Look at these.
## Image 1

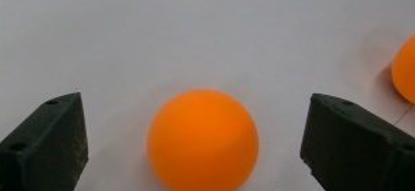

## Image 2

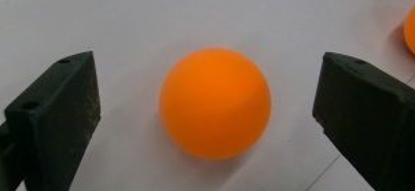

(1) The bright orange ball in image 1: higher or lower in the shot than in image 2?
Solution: lower
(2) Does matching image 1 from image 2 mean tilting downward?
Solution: no
